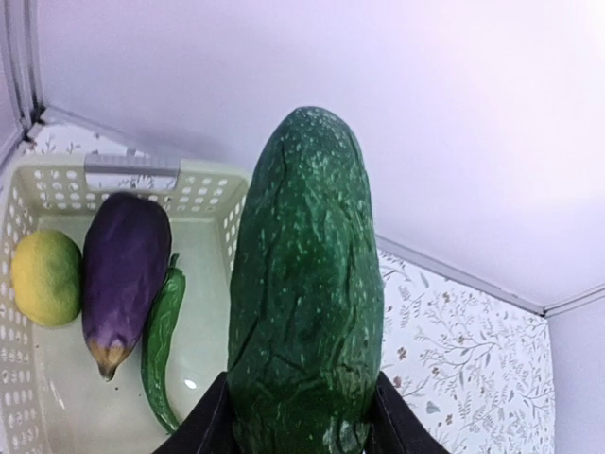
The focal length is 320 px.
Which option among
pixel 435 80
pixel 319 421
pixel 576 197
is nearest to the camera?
pixel 319 421

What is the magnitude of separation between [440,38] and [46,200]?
0.355 metres

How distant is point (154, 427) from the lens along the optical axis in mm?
217

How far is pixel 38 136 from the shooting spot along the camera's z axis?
26.9 cm

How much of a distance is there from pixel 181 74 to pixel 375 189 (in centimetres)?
25.4

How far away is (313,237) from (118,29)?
0.284m

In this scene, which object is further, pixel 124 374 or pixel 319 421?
pixel 124 374

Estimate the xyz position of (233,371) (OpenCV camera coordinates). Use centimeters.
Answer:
(-1.7, 3.8, 7.6)

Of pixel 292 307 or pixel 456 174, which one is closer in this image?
pixel 292 307

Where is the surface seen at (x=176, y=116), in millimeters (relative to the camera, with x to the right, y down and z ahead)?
(-130, -112, 311)

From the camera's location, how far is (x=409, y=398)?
35.9 cm

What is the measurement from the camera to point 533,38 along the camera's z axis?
0.186m

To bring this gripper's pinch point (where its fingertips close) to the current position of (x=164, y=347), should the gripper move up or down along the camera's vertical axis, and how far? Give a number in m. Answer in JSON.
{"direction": "down", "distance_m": 0.050}

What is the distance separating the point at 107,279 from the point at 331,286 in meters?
0.201

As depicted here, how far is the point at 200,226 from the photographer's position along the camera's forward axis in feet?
1.056

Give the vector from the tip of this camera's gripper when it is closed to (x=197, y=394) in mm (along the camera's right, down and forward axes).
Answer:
(-91, 101, 156)

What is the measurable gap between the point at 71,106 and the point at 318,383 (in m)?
0.397

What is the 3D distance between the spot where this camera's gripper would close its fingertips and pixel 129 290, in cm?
17.3

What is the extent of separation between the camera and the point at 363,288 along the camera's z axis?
74 millimetres

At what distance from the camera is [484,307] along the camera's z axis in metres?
0.522

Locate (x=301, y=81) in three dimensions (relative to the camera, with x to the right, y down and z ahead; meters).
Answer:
(0.002, -0.125, 0.267)

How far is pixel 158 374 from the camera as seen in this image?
22.3 centimetres

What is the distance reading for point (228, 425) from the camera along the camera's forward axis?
0.256 feet

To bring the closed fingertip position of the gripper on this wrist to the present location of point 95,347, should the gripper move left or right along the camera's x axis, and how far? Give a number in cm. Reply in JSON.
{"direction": "left", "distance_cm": 14.8}

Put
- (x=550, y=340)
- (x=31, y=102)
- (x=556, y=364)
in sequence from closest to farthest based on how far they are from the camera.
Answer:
(x=31, y=102), (x=556, y=364), (x=550, y=340)

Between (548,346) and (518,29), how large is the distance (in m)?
0.801

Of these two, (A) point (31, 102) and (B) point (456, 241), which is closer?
(A) point (31, 102)
